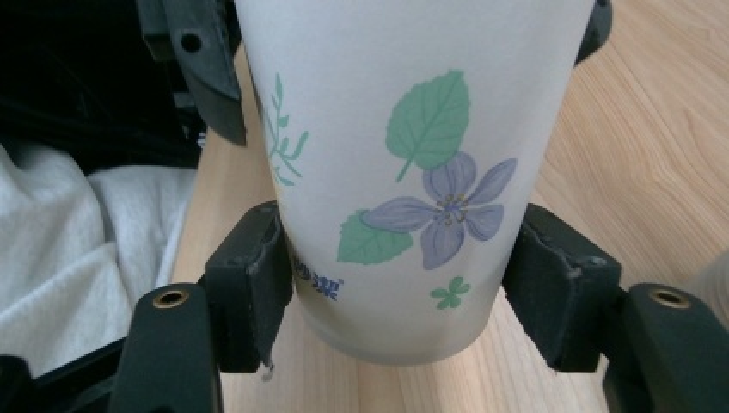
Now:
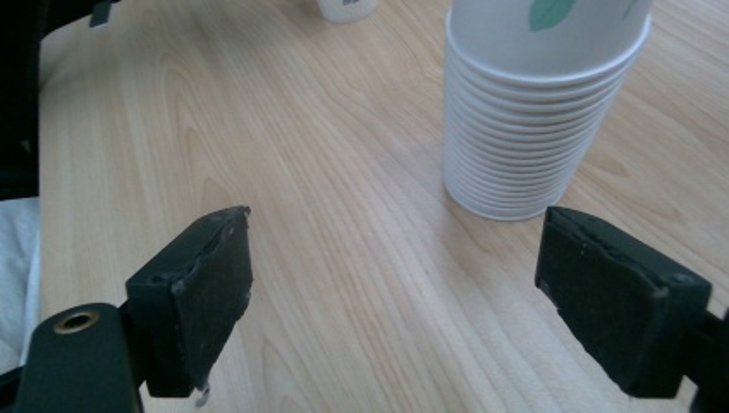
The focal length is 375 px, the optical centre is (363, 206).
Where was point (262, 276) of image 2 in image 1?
hidden
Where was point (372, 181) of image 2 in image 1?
hidden
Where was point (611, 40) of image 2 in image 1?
out of view
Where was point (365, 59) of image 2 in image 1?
[573, 134]
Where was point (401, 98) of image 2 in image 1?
[614, 199]
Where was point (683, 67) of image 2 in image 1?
out of view
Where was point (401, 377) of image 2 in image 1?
out of view
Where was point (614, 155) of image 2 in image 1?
out of view
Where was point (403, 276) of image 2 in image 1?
out of view
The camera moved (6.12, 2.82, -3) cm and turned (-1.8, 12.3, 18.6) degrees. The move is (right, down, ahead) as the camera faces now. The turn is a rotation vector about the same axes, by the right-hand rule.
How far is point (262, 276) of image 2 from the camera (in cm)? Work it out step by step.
Match in image 1: hidden, so can't triangulate
Estimated depth ≈ 22.1 cm
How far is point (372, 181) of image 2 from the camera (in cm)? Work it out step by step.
Match in image 1: hidden, so can't triangulate
Estimated depth ≈ 24.1 cm
